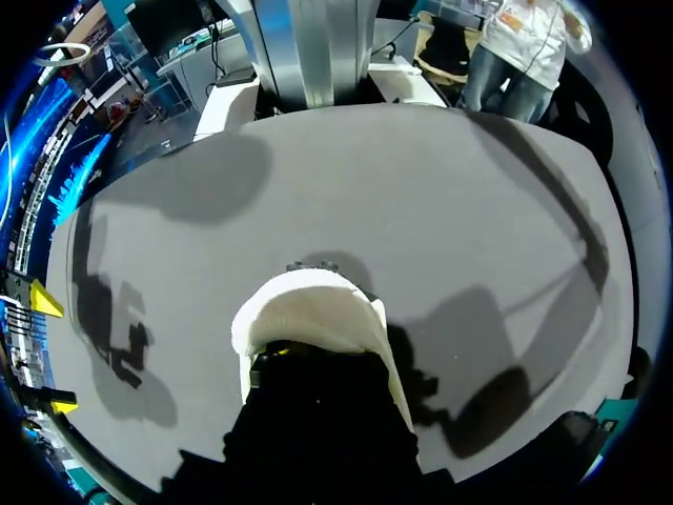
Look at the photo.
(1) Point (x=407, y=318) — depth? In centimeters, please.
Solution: ~17.0 centimeters
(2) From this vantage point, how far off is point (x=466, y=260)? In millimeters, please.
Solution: ~180 millimeters
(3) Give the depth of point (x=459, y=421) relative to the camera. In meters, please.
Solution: ~0.136 meters
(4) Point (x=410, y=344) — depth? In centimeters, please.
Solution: ~16.4 centimeters
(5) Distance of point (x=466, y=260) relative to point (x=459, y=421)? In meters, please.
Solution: ~0.157 meters
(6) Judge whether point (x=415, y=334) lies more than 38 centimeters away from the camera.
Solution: Nope
